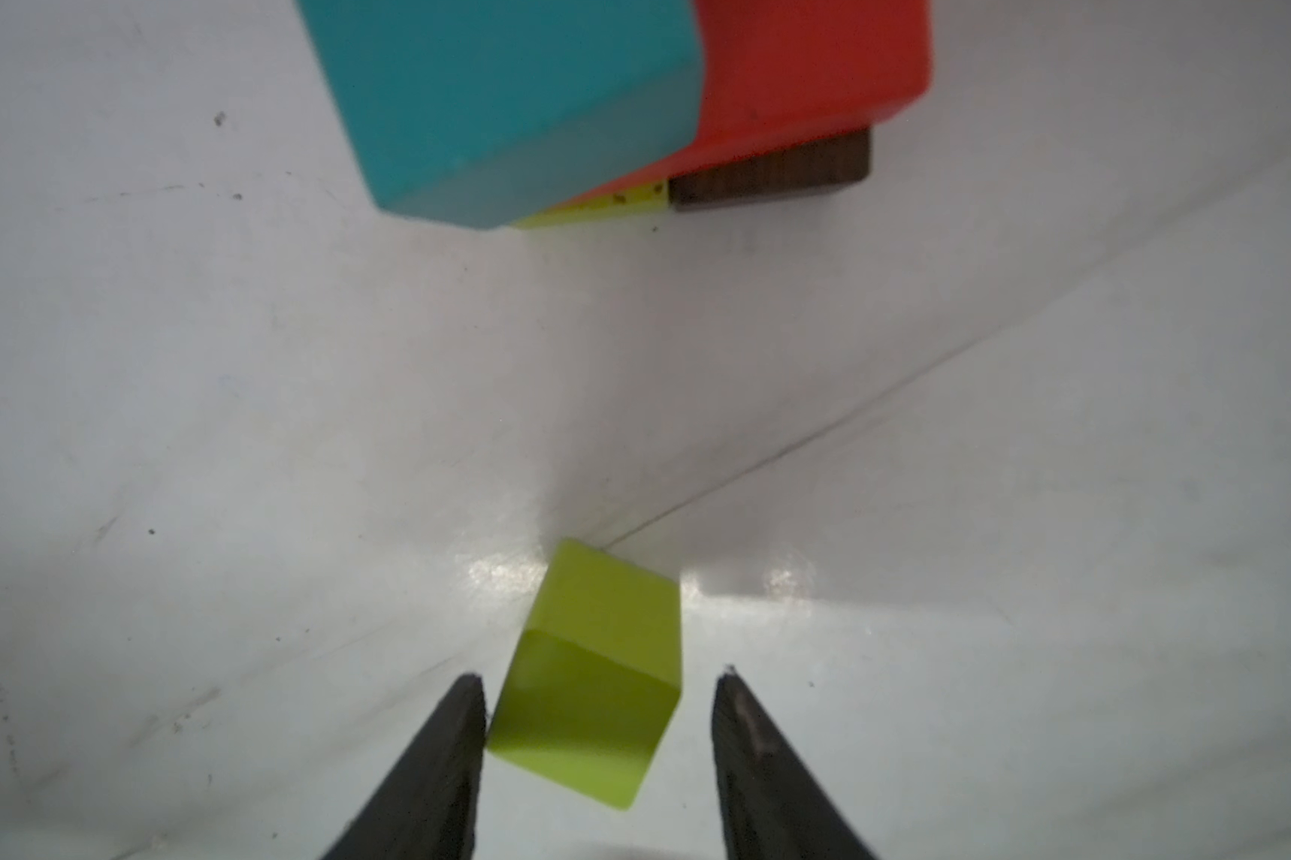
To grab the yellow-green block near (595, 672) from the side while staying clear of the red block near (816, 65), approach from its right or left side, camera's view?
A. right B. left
B
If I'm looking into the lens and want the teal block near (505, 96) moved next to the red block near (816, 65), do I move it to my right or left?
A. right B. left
B
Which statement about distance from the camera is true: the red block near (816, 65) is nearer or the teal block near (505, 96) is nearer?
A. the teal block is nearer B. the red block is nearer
A
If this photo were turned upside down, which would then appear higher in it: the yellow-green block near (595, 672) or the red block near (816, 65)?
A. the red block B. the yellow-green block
B
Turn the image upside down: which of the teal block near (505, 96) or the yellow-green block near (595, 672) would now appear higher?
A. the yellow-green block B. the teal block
A
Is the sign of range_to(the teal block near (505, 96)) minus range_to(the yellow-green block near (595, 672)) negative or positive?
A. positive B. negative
B
